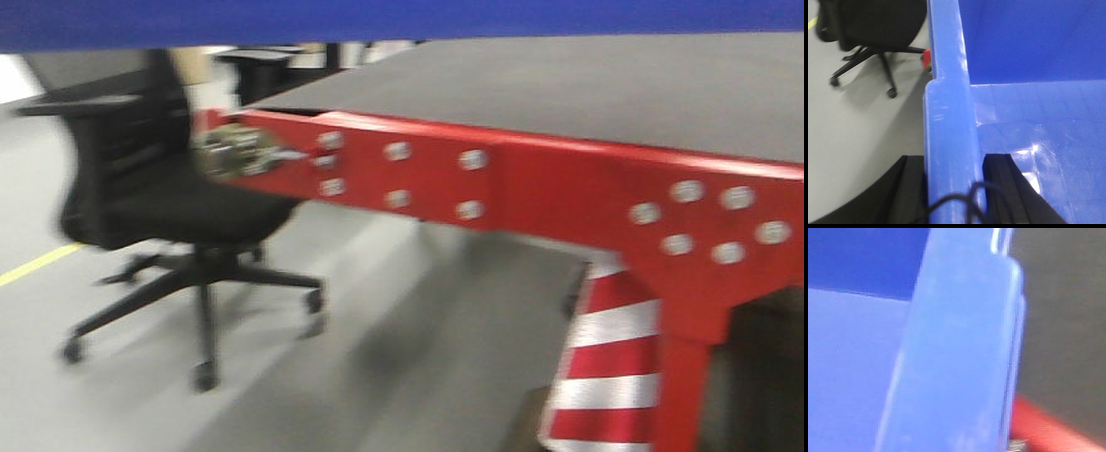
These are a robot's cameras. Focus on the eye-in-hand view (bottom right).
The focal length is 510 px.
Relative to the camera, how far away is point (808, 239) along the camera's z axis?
10.20 inches

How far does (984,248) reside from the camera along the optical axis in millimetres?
116

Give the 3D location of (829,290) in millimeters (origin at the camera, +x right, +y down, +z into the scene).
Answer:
(-75, -30, 301)

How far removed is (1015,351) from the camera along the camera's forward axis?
11.2 centimetres

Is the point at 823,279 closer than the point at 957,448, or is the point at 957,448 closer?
the point at 957,448

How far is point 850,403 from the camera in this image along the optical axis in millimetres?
275

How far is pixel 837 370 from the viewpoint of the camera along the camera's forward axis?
0.28 meters

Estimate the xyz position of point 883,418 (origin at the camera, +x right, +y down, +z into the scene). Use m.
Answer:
(-0.014, 0.015, 0.097)

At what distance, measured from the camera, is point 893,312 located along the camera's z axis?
312 mm

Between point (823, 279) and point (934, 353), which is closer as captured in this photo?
point (934, 353)

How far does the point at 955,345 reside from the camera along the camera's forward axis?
107 mm

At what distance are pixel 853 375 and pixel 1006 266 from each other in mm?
187

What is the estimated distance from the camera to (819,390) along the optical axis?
273 mm

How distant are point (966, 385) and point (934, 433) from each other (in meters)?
0.01

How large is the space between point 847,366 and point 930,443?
0.20 m

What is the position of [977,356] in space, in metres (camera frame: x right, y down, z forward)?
(0.004, 0.003, 0.106)

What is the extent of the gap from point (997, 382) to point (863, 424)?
7.34 inches

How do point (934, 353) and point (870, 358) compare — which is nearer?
point (934, 353)

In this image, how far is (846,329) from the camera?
0.983ft

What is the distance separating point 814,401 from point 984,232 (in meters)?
0.18
